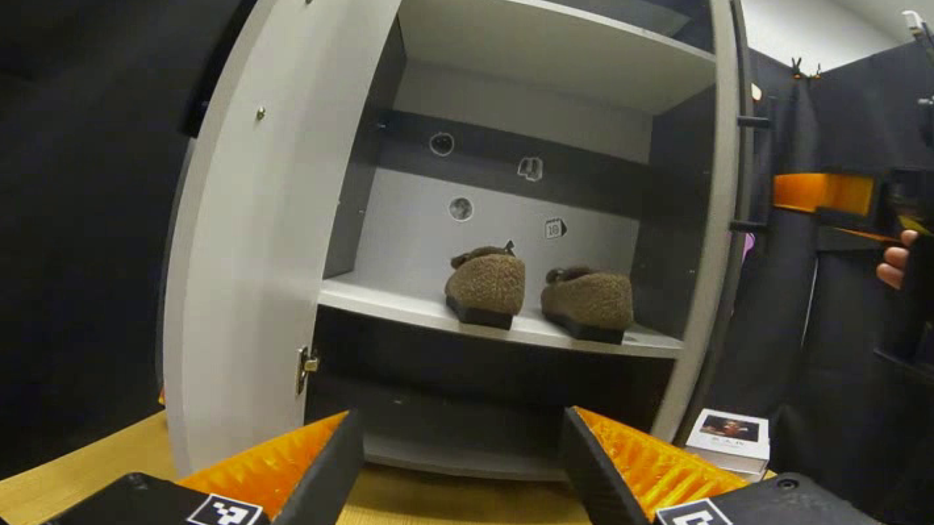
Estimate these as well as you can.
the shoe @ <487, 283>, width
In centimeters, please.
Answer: 7.8
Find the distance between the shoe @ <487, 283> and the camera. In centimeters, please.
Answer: 40.5
